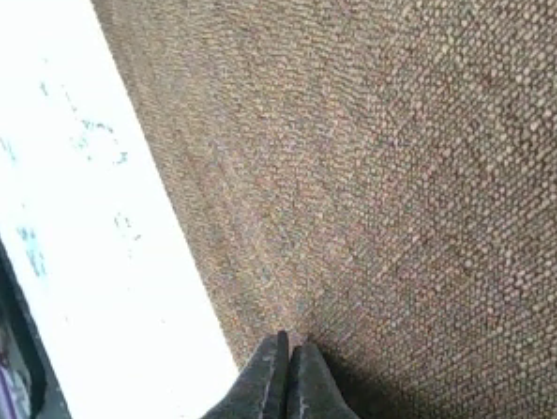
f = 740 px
<question>How far is the spot at pixel <518, 354> to the spot at pixel <445, 192>, in millimetres? Spell it out.</question>
<answer>twenty-five millimetres</answer>
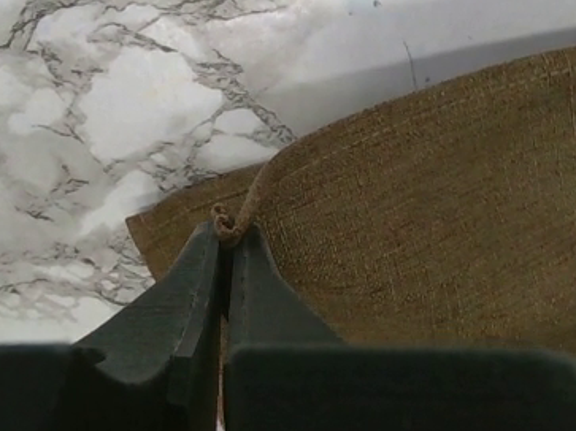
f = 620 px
<question>How far is the spot at pixel <533, 379> to the spot at pixel <327, 5>, in millimetres? Spell it out.</question>
<answer>one hundred ninety-nine millimetres</answer>
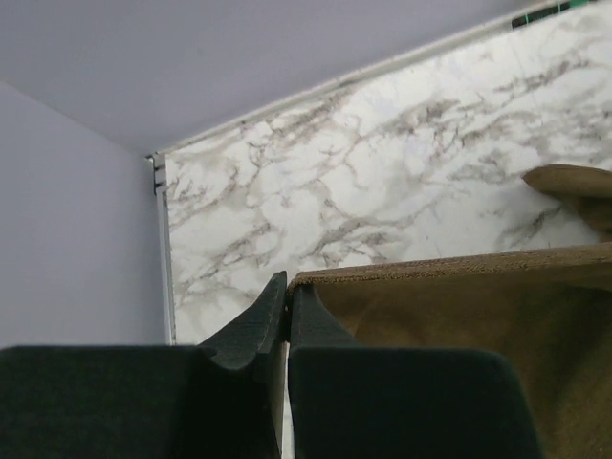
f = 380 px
<question>How far is the spot at pixel <363, 161> to the spot at pixel <475, 107>, in millimetres? Spell it out.</question>
<answer>one hundred forty-eight millimetres</answer>
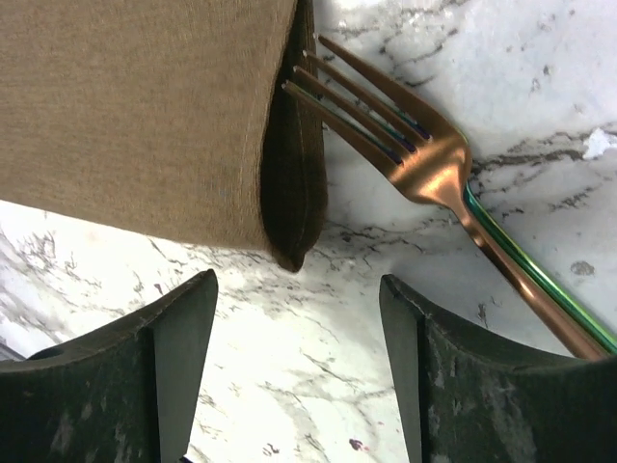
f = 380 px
<question>How far is the spot at pixel <536, 151> to the spot at pixel <52, 60>, in millimetres? Spell it out.</question>
<answer>two hundred thirty millimetres</answer>
